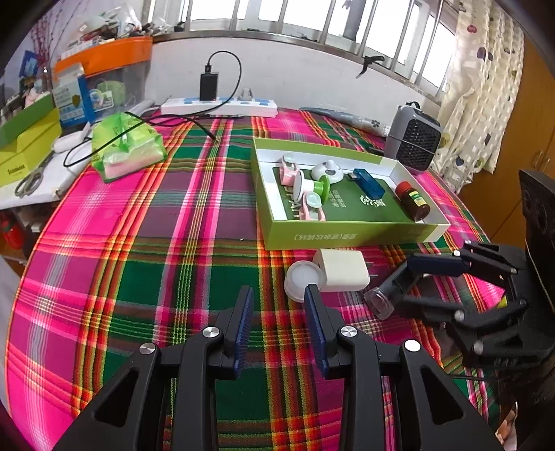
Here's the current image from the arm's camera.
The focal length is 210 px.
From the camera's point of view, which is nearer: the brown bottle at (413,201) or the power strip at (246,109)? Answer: the brown bottle
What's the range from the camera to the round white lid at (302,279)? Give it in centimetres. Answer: approx. 14.6 centimetres
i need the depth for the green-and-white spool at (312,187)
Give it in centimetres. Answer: approx. 20.8 centimetres
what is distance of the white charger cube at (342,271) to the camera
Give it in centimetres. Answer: approx. 15.3 centimetres
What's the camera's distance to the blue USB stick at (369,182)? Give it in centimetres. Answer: approx. 26.0 centimetres
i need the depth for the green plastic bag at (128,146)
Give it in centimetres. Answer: approx. 19.0 centimetres
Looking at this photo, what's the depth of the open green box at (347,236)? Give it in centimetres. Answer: approx. 18.1 centimetres
